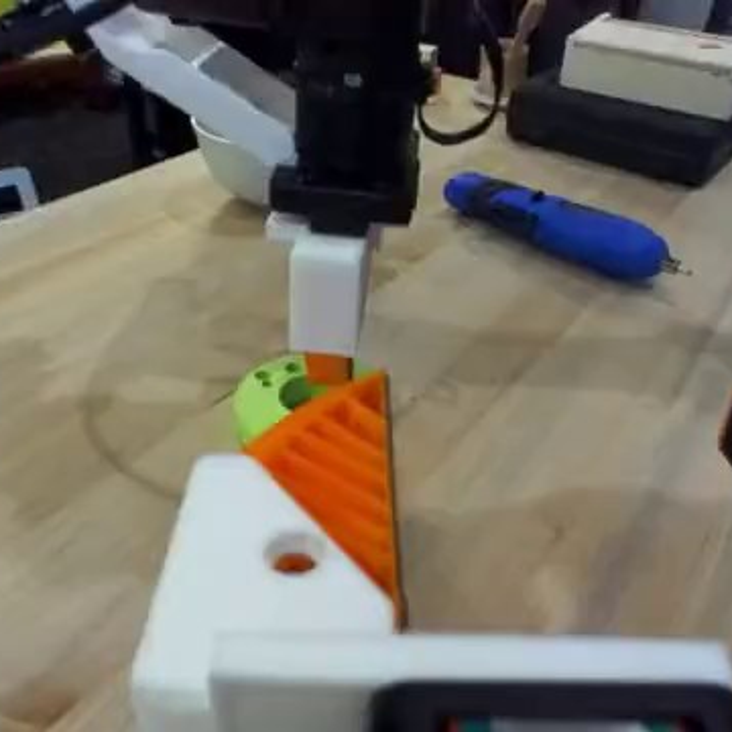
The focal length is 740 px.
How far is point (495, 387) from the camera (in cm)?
47.6
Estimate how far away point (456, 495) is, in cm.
39.7
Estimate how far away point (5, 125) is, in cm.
338.8
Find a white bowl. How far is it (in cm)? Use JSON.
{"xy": [240, 171], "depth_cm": 61.7}
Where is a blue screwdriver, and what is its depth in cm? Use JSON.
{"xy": [606, 242], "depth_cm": 57.6}
